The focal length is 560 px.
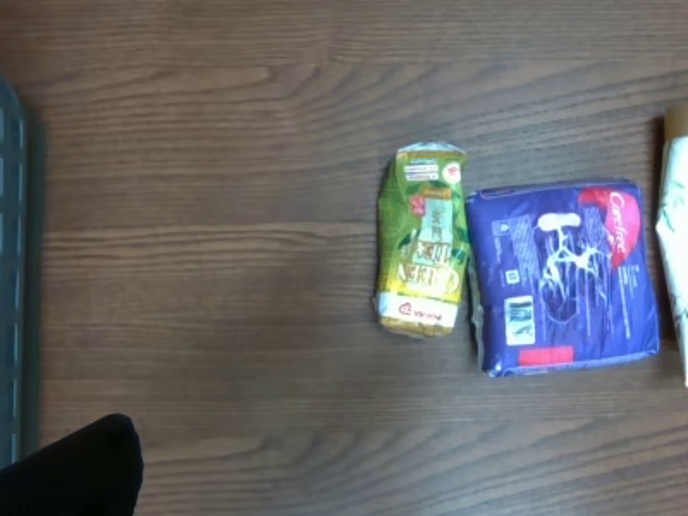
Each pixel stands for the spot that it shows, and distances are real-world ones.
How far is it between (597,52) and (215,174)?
12.49 inches

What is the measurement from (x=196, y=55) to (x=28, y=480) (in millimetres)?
425

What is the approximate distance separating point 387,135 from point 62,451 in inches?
14.95

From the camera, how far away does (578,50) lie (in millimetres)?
423

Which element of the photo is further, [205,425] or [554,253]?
[205,425]

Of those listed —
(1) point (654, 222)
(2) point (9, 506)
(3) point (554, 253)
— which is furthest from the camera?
(1) point (654, 222)

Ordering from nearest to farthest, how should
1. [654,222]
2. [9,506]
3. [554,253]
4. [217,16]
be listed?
1. [9,506]
2. [554,253]
3. [654,222]
4. [217,16]

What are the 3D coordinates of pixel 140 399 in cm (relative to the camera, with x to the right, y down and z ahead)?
(-15.1, 10.7, 44.6)

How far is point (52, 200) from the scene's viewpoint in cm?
45.7

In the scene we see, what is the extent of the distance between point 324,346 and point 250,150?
0.529 feet

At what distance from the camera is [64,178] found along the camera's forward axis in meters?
0.46

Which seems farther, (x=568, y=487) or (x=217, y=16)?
(x=217, y=16)

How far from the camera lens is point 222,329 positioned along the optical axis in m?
0.44

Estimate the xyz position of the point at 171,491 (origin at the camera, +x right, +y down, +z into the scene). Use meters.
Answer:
(-0.127, 0.175, 0.442)

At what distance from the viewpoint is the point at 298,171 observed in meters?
0.44

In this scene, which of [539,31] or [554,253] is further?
[539,31]

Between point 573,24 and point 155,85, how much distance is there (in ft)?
1.09

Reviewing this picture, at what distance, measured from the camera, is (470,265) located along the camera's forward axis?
39.1cm

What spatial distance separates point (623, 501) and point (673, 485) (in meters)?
0.04

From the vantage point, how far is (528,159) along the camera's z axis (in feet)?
1.39

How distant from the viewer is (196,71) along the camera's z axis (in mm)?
451

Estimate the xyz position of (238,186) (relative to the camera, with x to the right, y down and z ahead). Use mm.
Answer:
(-79, -55, 445)

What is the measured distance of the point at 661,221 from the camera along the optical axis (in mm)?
396
